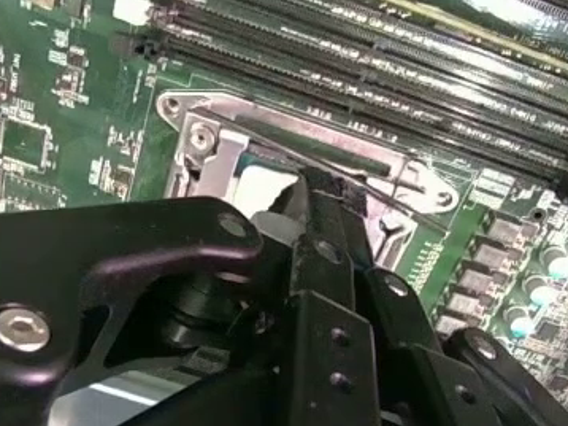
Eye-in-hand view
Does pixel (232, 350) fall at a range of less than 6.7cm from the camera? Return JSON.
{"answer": false}
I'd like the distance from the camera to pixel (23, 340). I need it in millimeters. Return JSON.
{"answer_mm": 67}
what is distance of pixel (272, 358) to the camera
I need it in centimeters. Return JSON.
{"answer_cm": 9.3}
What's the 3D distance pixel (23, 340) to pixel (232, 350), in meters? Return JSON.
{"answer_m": 0.048}
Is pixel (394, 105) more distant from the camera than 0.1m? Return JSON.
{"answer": true}
